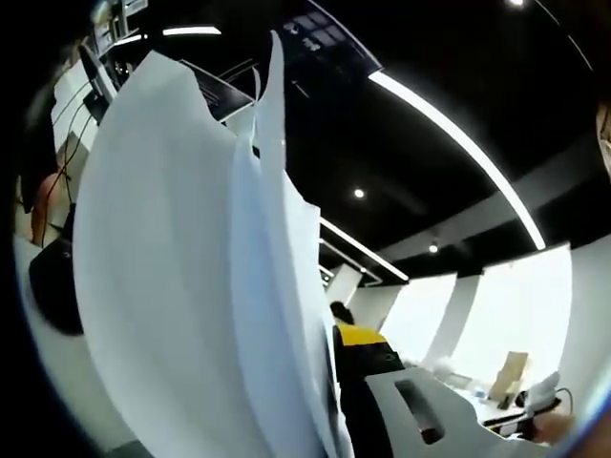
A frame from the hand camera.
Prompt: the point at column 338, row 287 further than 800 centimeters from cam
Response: Nope

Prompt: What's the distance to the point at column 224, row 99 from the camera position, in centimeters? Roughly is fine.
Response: 35 centimeters

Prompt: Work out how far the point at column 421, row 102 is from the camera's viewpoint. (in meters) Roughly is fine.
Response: 1.31 meters

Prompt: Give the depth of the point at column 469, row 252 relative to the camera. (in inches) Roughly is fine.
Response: 107 inches

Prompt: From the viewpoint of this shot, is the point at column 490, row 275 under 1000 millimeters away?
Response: Nope

